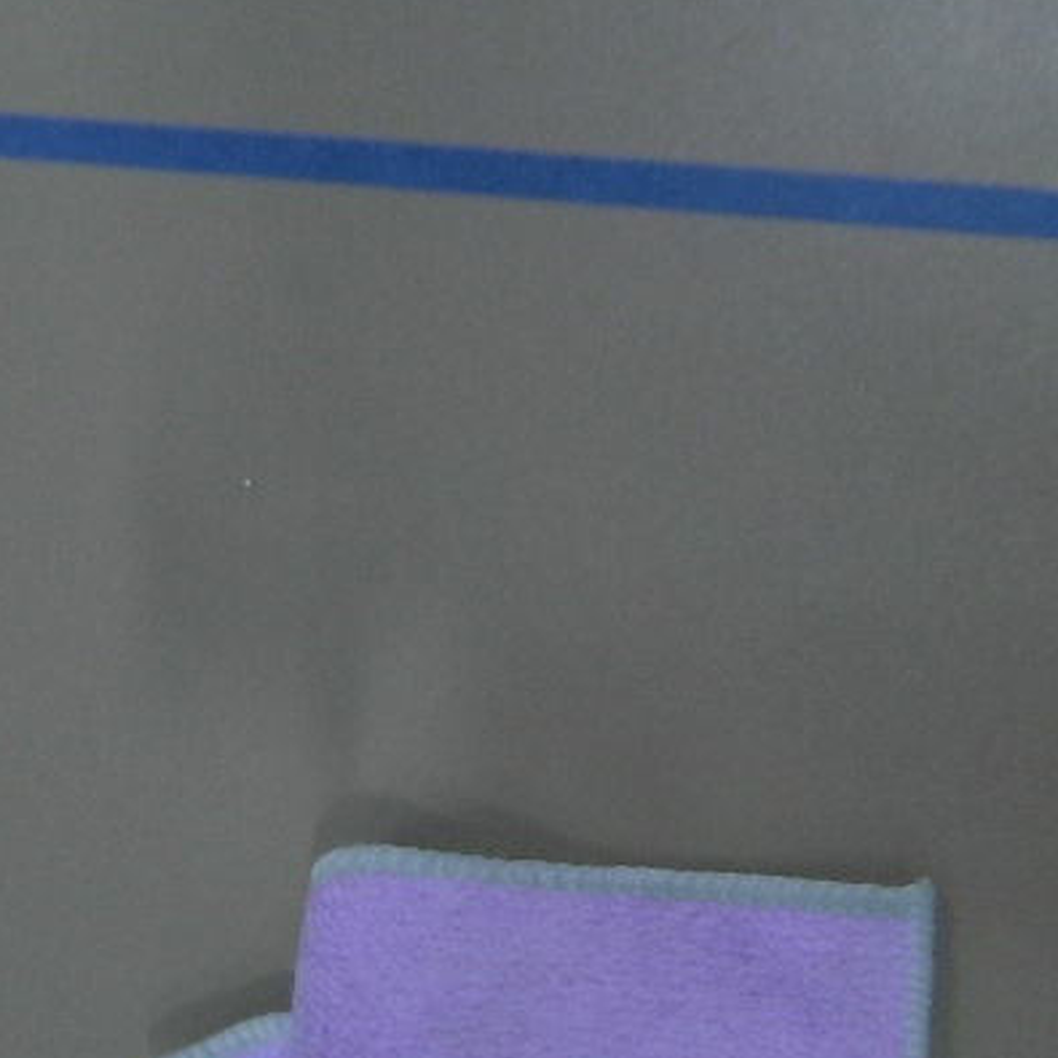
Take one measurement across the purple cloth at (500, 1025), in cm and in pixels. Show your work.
Physical size ≈ 13.2 cm
Edge pixels: (245, 1025), (925, 1025)
Apparent size = 925 - 245 = 680 px
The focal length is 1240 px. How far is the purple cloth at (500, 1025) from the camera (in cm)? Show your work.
Depth = focal length * physical size / apparent size = 1240 * 13.2 / 680 = 24.1 cm
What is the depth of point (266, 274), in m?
0.262
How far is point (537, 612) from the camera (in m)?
0.252
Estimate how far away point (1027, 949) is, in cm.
23.8
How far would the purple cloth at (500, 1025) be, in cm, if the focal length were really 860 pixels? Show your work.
Depth = focal length * physical size / apparent size = 860 * 13.2 / 680 = 16.7 cm
